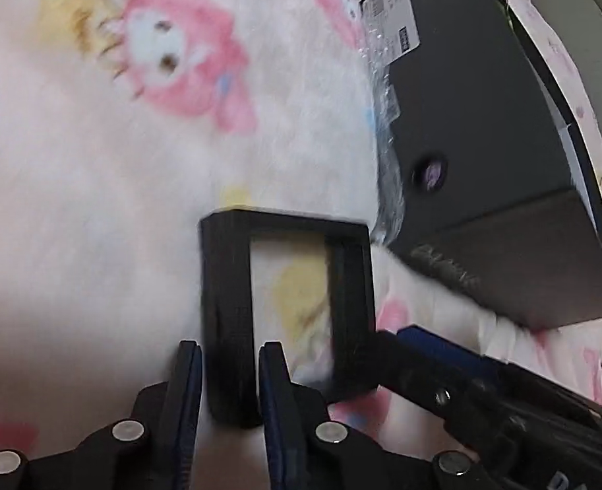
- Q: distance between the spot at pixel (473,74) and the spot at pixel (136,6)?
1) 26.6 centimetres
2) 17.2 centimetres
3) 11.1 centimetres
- 2
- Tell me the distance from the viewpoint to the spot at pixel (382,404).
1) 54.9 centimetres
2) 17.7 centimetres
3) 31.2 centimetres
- 2
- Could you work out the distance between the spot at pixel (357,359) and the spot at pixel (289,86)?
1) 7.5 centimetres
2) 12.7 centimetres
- 2
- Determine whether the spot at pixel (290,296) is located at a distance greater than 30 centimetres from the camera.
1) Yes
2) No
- 2
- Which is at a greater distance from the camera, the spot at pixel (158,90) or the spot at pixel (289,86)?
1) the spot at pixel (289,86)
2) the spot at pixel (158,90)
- 1
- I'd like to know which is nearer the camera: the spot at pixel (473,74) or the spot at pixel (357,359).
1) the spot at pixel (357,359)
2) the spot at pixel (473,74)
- 1
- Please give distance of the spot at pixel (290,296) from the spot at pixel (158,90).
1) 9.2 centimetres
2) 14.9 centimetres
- 1
